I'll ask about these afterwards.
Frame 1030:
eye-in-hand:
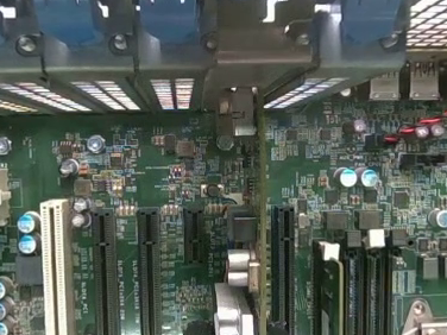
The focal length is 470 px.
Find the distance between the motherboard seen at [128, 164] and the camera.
21.3 centimeters
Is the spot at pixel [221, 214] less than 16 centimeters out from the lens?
no
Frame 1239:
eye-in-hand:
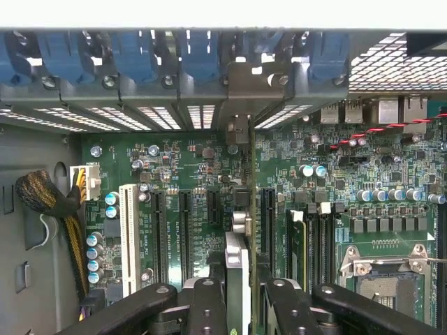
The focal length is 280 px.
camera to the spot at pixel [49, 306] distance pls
16.7 centimeters
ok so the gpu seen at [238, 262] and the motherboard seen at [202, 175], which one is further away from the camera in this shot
the motherboard
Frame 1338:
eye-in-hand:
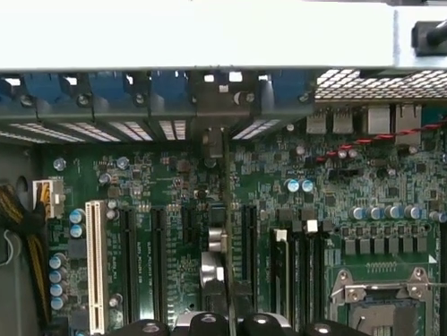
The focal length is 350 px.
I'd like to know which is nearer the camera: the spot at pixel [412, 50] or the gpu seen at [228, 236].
the spot at pixel [412, 50]
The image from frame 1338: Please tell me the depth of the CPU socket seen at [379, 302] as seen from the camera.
25.0 centimeters
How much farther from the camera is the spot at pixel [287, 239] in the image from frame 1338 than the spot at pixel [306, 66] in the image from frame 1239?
13.2 centimeters
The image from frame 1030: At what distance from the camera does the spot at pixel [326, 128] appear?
22.1 centimeters
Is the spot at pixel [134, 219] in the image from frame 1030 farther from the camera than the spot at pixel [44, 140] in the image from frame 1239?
yes
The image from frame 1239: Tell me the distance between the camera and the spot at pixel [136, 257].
20.0 centimeters
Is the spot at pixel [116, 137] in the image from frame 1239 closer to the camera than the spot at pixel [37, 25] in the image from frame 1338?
no
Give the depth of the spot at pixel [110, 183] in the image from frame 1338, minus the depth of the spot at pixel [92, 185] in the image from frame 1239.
5.0 centimeters
